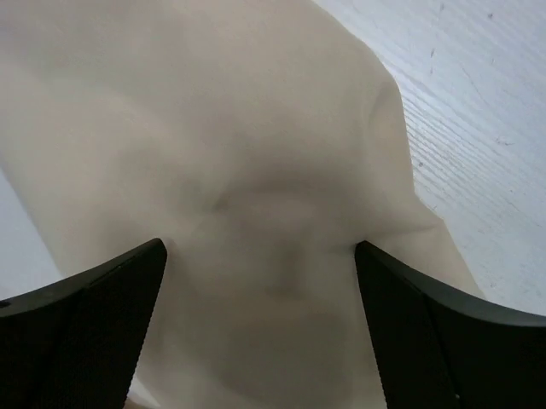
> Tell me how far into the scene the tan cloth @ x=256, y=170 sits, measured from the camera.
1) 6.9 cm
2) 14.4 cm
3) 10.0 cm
2
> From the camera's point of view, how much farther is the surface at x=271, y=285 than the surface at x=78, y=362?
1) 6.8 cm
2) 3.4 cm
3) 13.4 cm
1
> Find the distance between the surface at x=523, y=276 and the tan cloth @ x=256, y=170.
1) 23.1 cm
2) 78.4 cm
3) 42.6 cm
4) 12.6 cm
4
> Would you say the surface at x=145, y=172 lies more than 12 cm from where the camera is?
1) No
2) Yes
2
